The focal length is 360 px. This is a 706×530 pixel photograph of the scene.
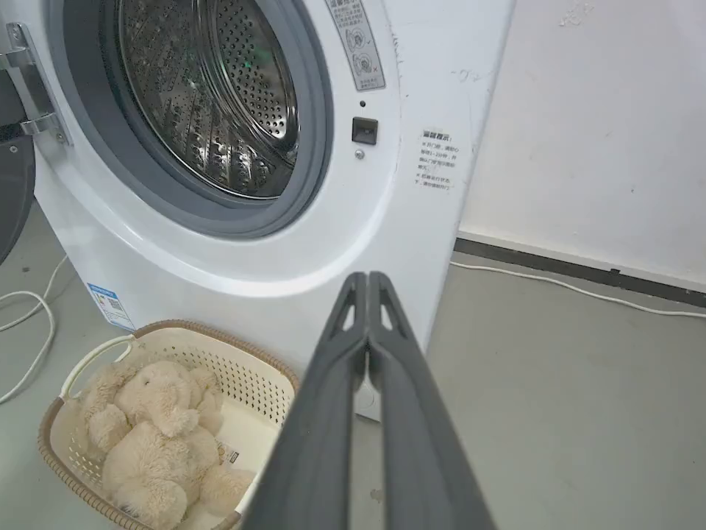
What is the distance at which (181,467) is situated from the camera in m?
0.45

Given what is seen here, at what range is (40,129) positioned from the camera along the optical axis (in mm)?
429

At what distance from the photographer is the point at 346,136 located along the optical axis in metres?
0.33

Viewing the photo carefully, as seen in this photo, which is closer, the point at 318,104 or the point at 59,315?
the point at 318,104

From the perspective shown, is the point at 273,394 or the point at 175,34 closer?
the point at 175,34

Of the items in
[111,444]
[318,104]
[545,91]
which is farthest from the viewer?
[545,91]

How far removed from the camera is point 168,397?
0.48 m

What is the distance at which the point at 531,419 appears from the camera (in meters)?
0.62

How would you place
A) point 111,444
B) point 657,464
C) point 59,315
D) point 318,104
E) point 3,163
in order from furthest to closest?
point 59,315 > point 657,464 > point 111,444 > point 3,163 > point 318,104

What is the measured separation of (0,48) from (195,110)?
0.706 feet

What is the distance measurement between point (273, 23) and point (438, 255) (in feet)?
0.79

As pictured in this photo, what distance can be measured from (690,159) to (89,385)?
1.09 m

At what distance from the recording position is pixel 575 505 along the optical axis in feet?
1.69

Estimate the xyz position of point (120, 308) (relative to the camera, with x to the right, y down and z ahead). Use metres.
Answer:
(-0.424, 0.079, 0.654)

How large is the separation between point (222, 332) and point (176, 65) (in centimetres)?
37.5

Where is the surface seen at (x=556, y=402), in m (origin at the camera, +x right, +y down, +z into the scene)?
(0.366, 0.247, 0.640)

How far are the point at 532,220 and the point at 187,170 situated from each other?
738mm

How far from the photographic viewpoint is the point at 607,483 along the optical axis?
1.763 feet

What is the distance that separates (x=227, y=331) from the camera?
0.56 metres

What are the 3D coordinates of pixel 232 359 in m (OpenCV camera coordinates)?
(-0.189, 0.146, 0.562)

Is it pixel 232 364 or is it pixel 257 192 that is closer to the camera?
pixel 257 192

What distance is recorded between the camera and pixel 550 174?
2.522 feet

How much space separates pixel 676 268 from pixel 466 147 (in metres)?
0.83
